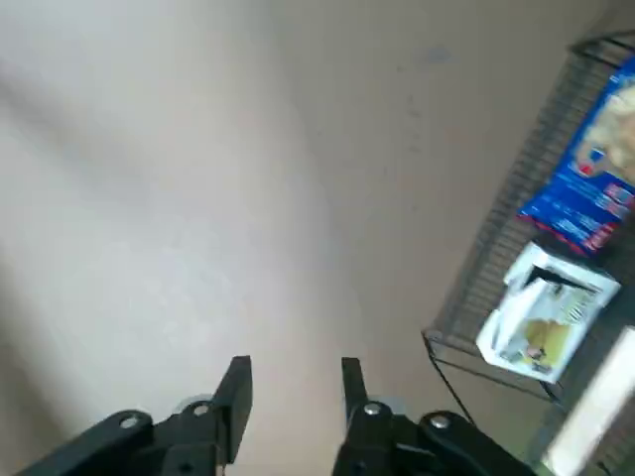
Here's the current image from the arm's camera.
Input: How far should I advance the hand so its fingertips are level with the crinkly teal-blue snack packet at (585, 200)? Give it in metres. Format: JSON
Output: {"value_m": 0.276}
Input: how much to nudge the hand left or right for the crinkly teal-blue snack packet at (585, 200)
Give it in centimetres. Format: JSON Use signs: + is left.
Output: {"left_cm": -30.2}
